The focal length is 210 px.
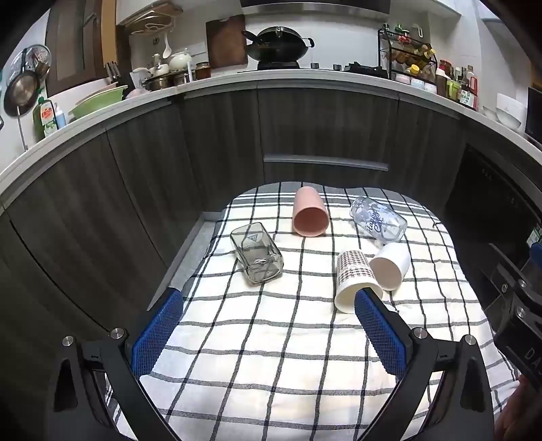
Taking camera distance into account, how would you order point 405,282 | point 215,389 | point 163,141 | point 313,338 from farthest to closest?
point 163,141 → point 405,282 → point 313,338 → point 215,389

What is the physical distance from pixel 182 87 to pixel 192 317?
908 millimetres

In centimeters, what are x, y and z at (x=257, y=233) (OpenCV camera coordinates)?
(-2.3, 0.8, 42.6)

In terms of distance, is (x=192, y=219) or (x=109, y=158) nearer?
(x=109, y=158)

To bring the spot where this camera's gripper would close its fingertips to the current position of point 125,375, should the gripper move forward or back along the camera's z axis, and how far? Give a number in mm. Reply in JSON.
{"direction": "back", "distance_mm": 90}

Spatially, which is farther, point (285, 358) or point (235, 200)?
point (235, 200)

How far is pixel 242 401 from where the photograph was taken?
19.9cm

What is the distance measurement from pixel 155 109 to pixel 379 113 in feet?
3.033

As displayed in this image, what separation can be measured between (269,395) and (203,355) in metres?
0.110

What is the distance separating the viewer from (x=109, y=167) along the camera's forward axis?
0.489 meters

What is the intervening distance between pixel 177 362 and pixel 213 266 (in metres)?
0.194

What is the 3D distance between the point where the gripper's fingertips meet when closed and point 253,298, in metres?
0.214

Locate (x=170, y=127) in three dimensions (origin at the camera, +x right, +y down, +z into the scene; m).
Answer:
(-0.438, -0.454, 0.768)

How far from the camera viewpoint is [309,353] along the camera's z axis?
0.251 meters

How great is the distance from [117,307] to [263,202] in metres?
0.607

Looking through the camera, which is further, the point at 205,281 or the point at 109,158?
the point at 109,158

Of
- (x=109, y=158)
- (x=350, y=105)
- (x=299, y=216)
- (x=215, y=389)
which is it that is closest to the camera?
(x=215, y=389)

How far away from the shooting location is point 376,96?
2.086 feet

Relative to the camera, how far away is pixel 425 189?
0.842 m

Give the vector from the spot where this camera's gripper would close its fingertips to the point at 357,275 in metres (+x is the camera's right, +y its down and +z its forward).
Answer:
(0.126, 0.030, 0.141)

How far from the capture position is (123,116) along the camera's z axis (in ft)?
1.621

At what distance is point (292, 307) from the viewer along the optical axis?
313 millimetres

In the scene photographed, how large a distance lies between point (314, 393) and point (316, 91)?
0.912 m

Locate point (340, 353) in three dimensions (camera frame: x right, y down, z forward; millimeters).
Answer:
(101, 174, 246)

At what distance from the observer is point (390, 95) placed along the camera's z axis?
0.614 metres

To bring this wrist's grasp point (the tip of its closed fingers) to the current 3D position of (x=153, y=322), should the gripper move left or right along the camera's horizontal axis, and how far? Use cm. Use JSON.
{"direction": "left", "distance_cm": 4.6}

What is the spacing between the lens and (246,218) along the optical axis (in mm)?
490
